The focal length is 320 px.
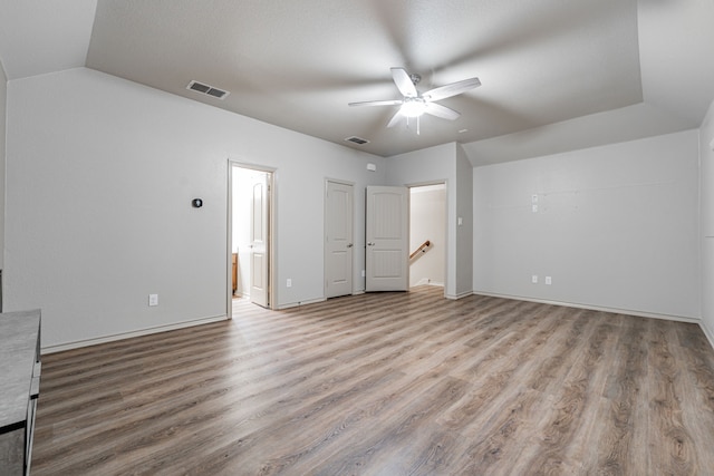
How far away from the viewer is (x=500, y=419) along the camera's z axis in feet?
6.24

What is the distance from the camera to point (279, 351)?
9.79 ft

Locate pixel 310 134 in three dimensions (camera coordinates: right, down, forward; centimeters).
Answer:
(-72, -162, 498)

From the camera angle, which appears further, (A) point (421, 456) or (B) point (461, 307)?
(B) point (461, 307)

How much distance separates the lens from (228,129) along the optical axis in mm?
4066

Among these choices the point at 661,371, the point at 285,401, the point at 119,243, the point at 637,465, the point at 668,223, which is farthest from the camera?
the point at 668,223

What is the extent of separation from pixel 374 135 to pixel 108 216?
11.8 ft

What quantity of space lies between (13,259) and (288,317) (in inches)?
105

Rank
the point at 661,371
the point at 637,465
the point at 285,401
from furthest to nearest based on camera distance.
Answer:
the point at 661,371
the point at 285,401
the point at 637,465

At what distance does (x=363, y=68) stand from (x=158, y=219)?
2684mm

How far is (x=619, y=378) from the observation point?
2.44 m

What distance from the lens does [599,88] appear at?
338 cm

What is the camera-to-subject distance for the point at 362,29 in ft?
7.95

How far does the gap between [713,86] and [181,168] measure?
5340mm

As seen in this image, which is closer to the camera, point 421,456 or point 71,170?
point 421,456

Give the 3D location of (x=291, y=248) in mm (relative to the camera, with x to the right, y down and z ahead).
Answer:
(-990, 152, 4824)

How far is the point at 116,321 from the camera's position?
3.22 m

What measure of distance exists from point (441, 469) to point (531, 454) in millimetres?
496

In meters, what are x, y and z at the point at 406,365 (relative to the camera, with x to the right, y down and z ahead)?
(0.42, 1.07, 2.68)

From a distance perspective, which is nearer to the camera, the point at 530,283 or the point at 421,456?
the point at 421,456

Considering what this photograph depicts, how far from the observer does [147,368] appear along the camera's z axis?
8.50 ft

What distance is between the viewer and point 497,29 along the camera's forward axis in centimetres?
240

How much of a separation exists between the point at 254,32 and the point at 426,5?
1.31 metres
